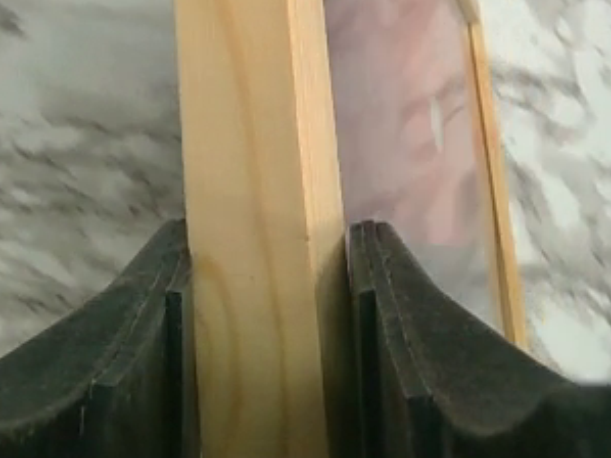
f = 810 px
**Identify whichever of point column 50, row 360 and point column 90, row 166 lies farther from the camera.**
point column 90, row 166

**Tell me the distance from the viewpoint to point column 456, row 385.**
7.6 cm

**What's the camera depth reading for point column 1, row 405?**
6.9 cm

**Tell me the distance from the viewpoint to point column 450, row 387.**
7.5 cm

**What's the distance from my viewpoint to point column 211, row 285?**
11.8 cm

**Can you estimate how far point column 90, row 166 is from point column 211, row 285?**
31.4 cm

